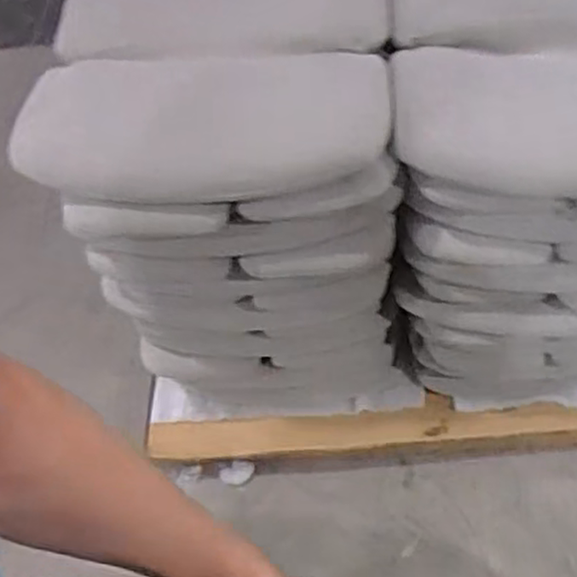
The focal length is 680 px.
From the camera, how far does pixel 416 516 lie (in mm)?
1356

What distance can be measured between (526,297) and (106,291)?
62.2 cm

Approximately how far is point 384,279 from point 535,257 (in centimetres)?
21.9

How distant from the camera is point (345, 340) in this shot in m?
1.134

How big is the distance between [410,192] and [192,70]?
32.5 centimetres

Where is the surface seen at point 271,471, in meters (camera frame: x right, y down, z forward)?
(-0.030, 0.364, 1.419)

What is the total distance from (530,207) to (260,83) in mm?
374

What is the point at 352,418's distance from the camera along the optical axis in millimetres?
1327

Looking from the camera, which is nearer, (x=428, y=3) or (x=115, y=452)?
(x=115, y=452)

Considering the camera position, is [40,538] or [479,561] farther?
[479,561]

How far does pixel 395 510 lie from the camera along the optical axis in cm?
136.3

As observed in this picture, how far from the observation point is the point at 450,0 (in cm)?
101.3

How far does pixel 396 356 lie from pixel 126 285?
0.505 meters

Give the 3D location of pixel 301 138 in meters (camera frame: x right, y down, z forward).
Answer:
(0.015, -0.183, 0.820)

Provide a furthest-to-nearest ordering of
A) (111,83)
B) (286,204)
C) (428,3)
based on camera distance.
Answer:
(428,3), (111,83), (286,204)

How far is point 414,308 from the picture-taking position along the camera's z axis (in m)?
1.056

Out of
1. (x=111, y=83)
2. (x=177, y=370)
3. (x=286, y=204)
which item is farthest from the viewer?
(x=177, y=370)

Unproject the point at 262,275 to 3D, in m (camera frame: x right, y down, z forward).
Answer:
(-0.033, -0.019, 0.931)

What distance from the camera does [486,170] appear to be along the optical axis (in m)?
0.793

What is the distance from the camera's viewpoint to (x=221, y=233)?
0.859m

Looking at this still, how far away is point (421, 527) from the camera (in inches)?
52.95

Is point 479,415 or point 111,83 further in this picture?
point 479,415

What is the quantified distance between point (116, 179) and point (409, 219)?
37.6 cm
